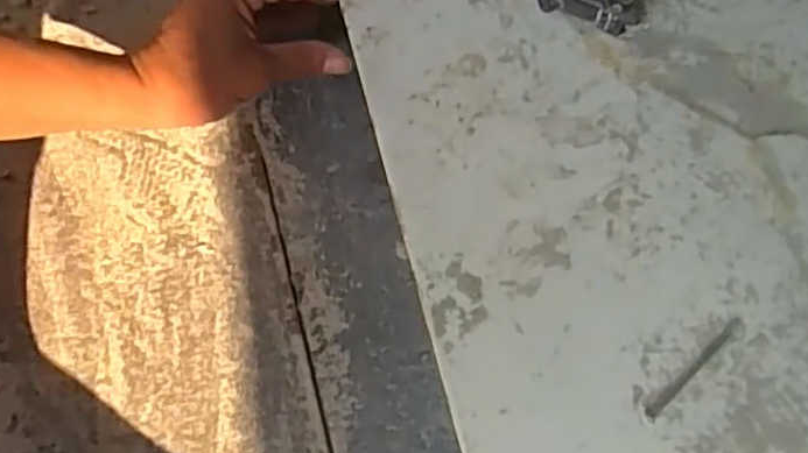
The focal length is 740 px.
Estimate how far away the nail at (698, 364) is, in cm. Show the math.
Opposite edges: (740, 319), (643, 416)
True size ≈ 7.6 cm
Size in pixels = sqrt((740 - 643)^2 + (416 - 319)^2) = 137 px
Distance from the camera = focal length * true size / size in pixels = 740 * 7.6 / 137 = 41.1 cm
